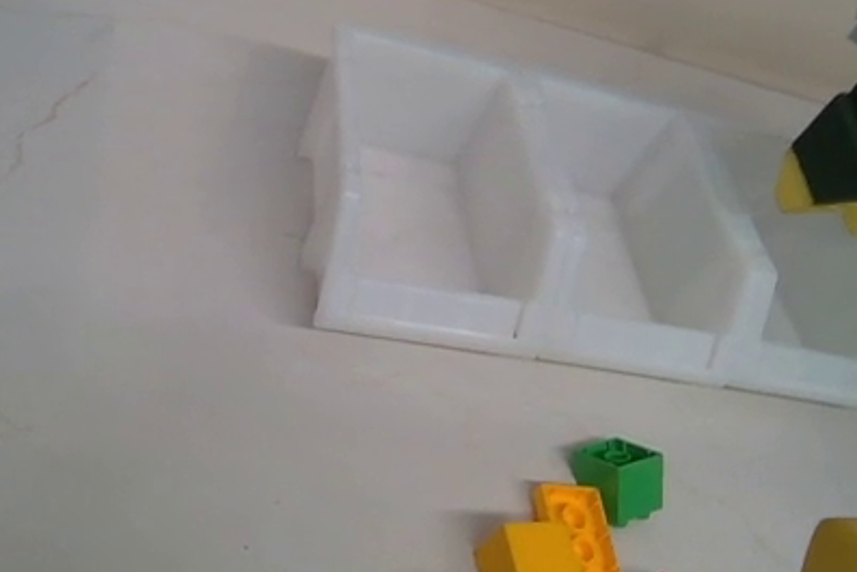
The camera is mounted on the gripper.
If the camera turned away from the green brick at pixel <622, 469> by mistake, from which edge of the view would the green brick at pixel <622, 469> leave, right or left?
right
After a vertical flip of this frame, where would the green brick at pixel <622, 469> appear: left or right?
right
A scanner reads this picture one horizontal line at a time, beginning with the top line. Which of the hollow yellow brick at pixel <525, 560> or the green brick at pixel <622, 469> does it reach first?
the green brick
